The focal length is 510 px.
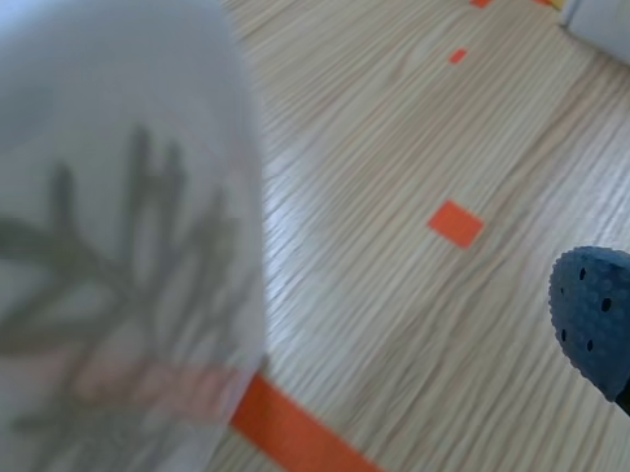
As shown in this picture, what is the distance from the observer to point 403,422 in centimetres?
17.5

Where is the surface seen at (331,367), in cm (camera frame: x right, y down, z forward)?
(0.6, 4.8, 18.4)

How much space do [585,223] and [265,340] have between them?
153 millimetres

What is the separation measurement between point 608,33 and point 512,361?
0.22 meters

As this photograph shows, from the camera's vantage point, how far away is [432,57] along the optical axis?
0.960 ft

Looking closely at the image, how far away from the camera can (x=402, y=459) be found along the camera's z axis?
167 millimetres

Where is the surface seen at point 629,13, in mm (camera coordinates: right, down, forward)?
(173, -123, 284)

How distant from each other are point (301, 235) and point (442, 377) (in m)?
0.08

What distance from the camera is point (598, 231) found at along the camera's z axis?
22.8 centimetres

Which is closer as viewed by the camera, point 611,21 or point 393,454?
point 393,454

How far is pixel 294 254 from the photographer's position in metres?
0.21

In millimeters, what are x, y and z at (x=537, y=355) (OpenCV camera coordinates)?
(84, 45, 192)

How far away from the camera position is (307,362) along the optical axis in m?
0.18

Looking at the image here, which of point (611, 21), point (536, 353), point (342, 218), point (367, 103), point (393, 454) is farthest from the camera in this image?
point (611, 21)

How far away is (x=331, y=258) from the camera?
211 mm

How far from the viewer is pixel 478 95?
27.6 centimetres

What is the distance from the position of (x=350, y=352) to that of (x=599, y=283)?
106 mm

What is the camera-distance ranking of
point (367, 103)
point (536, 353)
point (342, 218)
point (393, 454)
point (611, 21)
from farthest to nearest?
point (611, 21) → point (367, 103) → point (342, 218) → point (536, 353) → point (393, 454)

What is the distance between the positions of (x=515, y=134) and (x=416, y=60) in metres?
0.07

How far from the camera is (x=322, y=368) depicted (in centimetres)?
18.4

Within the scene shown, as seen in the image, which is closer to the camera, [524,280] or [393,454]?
[393,454]

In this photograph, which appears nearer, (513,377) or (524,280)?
(513,377)

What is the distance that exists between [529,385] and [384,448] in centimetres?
5.9
